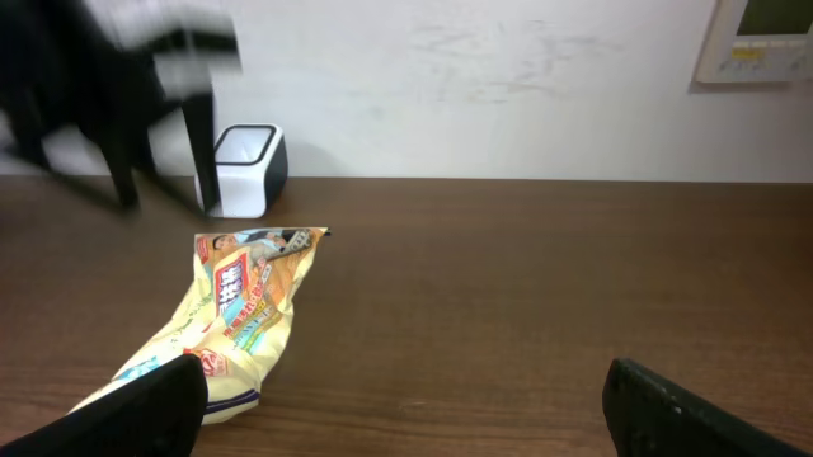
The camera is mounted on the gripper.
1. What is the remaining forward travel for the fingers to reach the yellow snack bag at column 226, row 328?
17.6cm more.
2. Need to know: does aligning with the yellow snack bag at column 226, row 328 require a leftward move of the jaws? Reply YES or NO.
YES
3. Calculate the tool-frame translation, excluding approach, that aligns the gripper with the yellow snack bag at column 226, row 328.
Move 13.3cm left and 12.6cm down.
